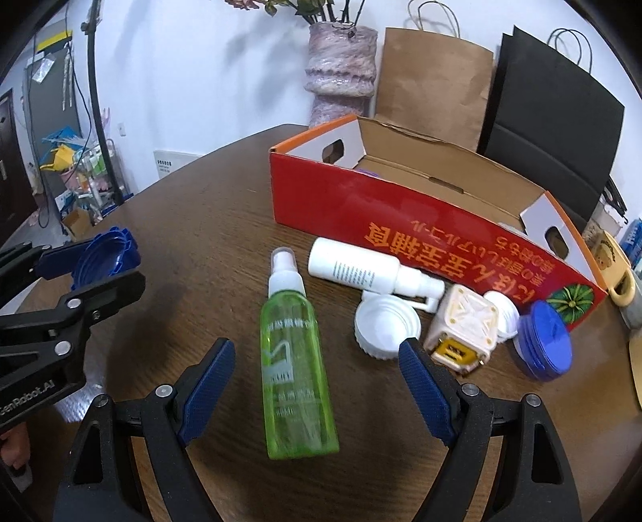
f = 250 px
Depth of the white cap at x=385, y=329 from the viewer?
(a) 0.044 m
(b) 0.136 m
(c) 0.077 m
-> b
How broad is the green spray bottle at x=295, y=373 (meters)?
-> 0.029 m.
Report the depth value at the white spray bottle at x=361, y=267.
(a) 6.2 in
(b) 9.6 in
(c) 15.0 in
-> a
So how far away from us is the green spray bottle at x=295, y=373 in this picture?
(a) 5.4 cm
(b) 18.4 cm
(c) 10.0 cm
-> c
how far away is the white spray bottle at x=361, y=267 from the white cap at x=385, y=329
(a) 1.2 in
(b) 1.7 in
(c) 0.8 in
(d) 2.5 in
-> b
